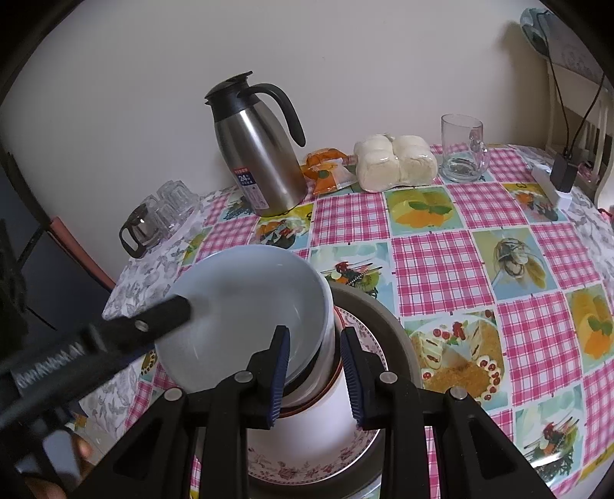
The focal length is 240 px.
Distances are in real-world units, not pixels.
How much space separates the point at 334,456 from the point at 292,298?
0.447 ft

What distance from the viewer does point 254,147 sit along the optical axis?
34.9 centimetres

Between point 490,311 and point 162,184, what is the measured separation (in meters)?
0.885

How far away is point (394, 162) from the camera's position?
34.4 centimetres

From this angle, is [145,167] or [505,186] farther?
[145,167]

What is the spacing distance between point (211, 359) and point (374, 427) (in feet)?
0.371

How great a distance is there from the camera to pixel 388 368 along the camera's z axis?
173 mm

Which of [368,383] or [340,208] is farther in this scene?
[340,208]

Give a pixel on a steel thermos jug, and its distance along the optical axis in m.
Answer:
(257, 150), 0.354 m

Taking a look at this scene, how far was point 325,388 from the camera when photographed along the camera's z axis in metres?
0.136

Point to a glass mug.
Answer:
[462, 150]

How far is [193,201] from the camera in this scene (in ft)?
1.968

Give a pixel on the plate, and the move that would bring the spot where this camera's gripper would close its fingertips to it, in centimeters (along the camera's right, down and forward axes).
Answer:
(307, 465), offset (-0.4, 12.6, 1.9)

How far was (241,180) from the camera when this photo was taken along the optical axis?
0.395m

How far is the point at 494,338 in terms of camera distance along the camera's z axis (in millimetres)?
194

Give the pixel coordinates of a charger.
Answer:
(557, 180)

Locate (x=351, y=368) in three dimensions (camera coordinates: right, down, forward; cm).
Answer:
(1.6, 3.8, 8.6)

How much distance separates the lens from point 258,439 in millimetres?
177

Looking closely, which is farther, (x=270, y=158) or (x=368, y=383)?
(x=270, y=158)

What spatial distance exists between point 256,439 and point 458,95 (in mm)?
717

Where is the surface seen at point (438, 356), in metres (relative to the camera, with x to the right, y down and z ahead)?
(0.133, 0.090, 0.210)
